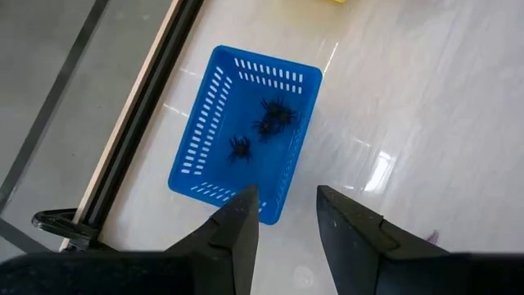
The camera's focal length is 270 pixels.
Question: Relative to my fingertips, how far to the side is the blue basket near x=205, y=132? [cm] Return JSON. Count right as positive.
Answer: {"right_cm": -7.5}

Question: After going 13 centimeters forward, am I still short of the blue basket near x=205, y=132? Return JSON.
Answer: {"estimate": true}

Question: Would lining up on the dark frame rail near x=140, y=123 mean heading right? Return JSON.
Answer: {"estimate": false}

